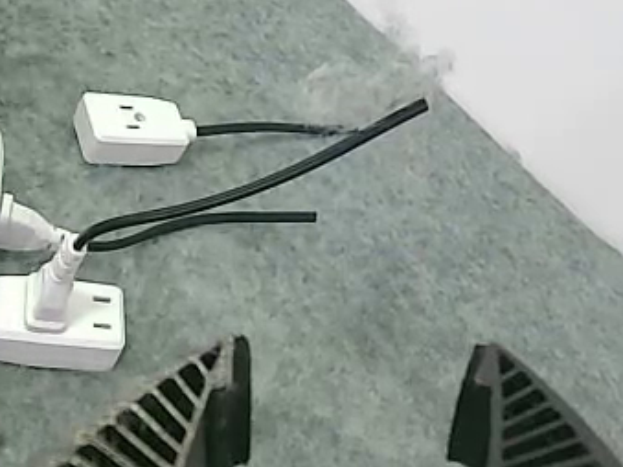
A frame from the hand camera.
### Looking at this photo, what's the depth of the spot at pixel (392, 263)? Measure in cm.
45.3 centimeters.

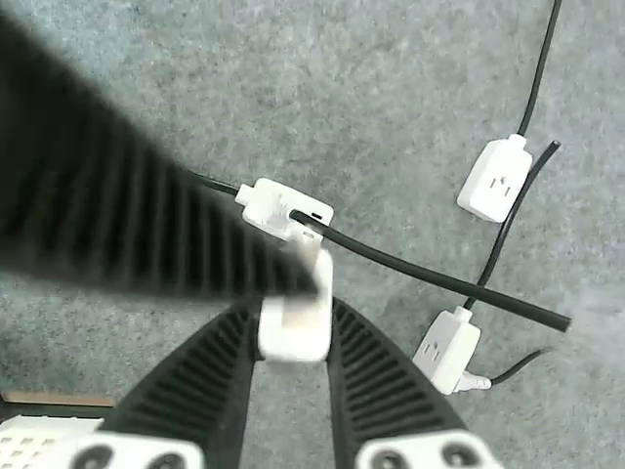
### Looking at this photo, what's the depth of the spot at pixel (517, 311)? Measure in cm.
15.6 centimeters.

